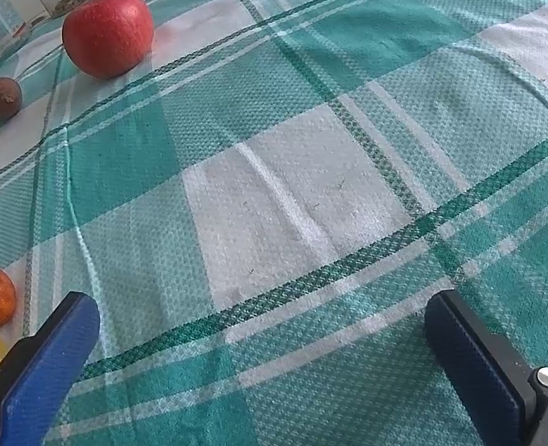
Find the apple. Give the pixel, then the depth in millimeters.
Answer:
(107, 40), 223 millimeters

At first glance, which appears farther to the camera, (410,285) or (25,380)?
(410,285)

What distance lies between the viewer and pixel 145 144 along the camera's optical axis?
20.2 centimetres

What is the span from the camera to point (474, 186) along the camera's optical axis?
13.2 cm

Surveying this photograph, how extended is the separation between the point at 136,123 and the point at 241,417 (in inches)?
6.83

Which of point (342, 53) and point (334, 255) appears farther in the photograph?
point (342, 53)

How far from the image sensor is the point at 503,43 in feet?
0.536

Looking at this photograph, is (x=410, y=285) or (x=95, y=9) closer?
(x=410, y=285)

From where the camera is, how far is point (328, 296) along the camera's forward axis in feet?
0.423

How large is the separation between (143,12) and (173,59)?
4.4cm

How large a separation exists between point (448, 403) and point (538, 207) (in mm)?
76

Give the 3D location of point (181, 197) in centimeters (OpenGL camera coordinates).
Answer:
(-4.1, 1.1, -17.1)

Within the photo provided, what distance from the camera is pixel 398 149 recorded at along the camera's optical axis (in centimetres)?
15.1

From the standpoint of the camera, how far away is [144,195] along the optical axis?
0.589ft

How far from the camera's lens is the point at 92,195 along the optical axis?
19.3 cm

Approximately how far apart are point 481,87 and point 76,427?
0.226m

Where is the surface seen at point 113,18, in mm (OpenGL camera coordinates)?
(-107, 134, -218)

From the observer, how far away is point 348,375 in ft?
0.371
